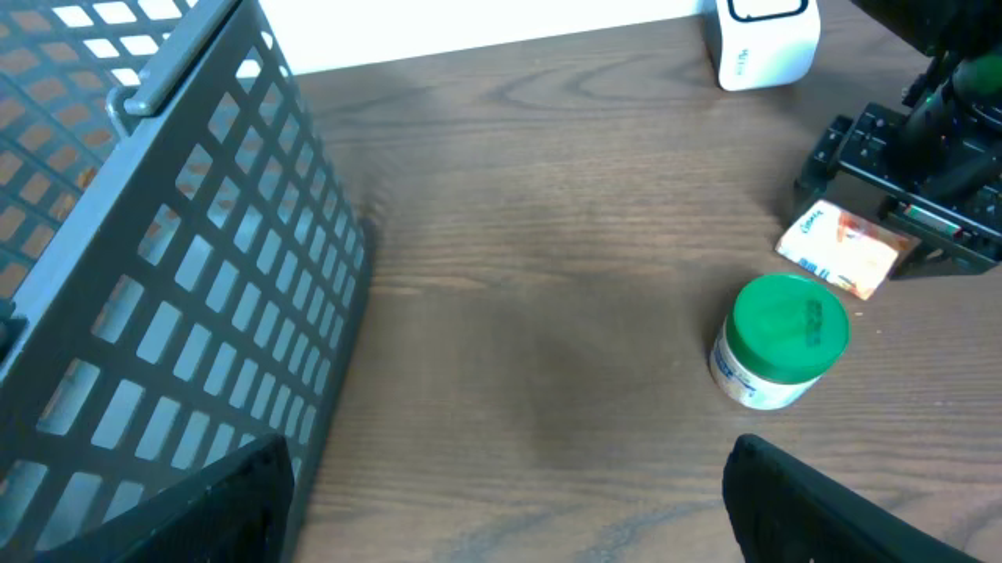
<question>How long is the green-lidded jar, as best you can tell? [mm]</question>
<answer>98 millimeters</answer>
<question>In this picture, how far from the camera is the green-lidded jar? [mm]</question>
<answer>296 millimeters</answer>
